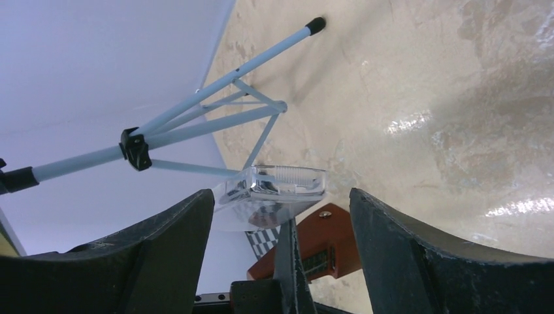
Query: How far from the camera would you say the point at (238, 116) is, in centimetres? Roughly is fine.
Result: 47cm
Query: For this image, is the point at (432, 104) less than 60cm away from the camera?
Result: Yes
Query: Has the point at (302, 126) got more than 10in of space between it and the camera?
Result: Yes
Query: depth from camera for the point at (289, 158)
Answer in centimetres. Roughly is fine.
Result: 61cm
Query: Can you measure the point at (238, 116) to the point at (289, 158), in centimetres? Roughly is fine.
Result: 18cm
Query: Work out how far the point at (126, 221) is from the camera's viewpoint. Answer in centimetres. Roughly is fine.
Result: 84cm
